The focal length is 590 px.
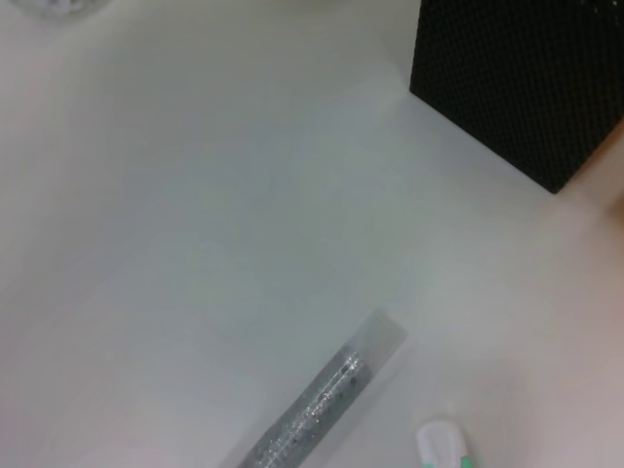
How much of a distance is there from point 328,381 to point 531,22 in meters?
0.128

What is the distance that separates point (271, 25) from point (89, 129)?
8.9 centimetres

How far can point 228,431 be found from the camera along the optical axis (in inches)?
8.15

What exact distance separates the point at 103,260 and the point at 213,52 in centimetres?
9.9

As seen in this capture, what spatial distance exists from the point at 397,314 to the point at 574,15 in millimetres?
112

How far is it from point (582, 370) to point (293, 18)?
0.181m

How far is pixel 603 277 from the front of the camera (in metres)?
0.213

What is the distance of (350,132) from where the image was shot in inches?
9.38

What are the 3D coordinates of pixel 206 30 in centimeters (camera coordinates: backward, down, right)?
(-25.8, -8.9, -4.9)

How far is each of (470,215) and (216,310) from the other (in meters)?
0.102

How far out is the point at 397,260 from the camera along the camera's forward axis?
0.221 meters

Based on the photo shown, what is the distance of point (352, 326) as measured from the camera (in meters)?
0.215

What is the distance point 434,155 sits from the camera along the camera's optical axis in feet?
0.762

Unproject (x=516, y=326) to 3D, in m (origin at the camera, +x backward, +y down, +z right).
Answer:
(-0.210, 0.032, 0.070)

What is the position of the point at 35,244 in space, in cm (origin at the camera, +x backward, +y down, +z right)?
(-23.6, 0.4, -11.2)

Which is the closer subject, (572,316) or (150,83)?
(572,316)

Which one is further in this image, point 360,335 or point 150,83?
point 150,83

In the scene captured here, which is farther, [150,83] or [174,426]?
[150,83]

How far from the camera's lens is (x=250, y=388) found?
211mm

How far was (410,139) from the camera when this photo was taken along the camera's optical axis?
235mm

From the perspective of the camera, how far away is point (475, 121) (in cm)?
22.2
